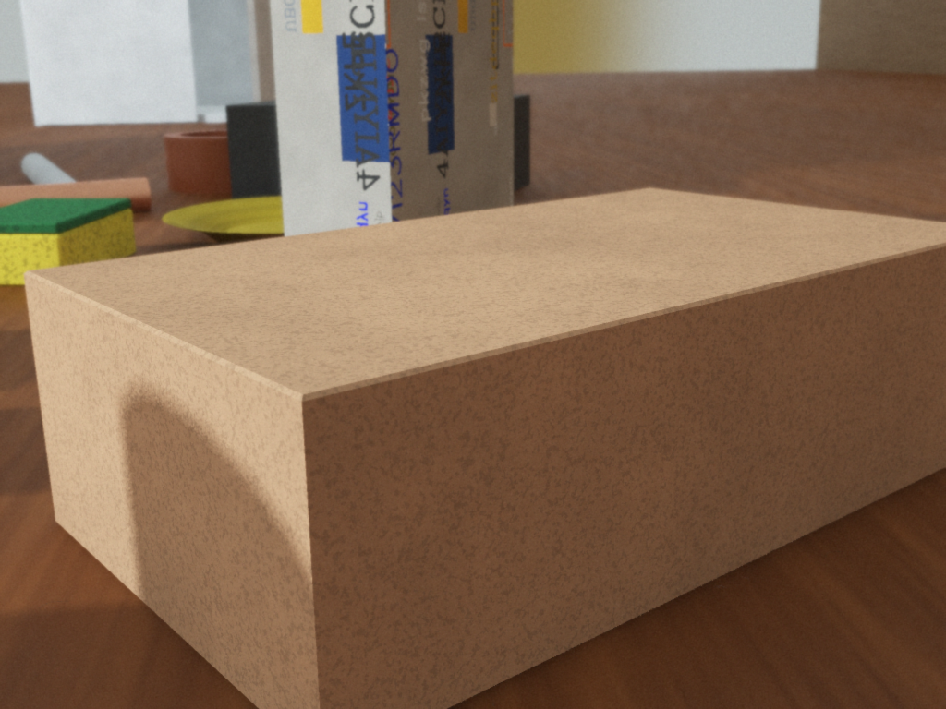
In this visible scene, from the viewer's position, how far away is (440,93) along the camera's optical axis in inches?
20.53

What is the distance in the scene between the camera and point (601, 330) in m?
0.210

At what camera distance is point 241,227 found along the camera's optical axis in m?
0.740

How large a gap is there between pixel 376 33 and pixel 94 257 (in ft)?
0.776

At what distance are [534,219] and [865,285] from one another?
4.28 inches

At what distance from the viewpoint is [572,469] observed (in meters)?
0.213

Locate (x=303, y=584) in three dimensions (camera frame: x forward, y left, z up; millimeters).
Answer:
(180, 28, -39)

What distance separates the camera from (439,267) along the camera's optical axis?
0.267 m

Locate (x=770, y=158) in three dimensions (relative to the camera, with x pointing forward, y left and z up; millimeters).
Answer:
(1177, -324, 214)

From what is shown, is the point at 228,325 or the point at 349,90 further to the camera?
the point at 349,90

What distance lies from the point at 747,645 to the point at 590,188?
0.752 metres

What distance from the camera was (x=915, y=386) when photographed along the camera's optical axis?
0.295 meters

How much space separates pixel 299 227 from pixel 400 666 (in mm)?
347

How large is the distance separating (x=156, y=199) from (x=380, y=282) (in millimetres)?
718

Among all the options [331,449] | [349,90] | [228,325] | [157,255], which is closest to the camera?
[331,449]

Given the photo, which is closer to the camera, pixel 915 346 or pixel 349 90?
pixel 915 346

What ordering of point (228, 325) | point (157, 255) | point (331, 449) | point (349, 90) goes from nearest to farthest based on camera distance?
point (331, 449)
point (228, 325)
point (157, 255)
point (349, 90)

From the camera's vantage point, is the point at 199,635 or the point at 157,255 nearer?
the point at 199,635

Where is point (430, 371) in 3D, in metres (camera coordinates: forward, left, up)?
(0.185, 0.007, -0.003)

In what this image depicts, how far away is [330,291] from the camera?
24.2cm

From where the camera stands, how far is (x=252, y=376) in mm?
182

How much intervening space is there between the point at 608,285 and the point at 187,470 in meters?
0.100

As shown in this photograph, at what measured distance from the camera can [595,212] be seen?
1.150 feet
